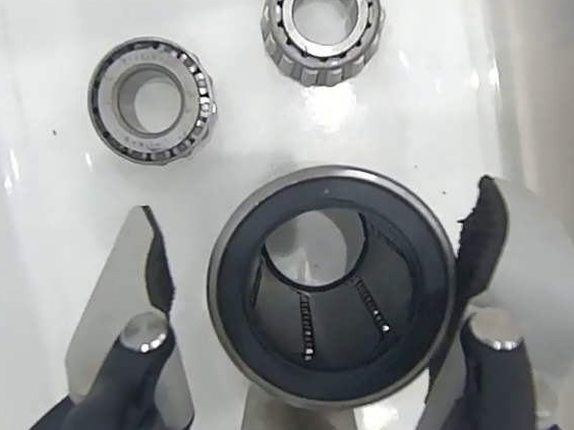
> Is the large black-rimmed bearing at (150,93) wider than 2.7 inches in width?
no
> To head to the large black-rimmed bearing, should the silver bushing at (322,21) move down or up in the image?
down
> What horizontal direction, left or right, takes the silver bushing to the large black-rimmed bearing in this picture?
left
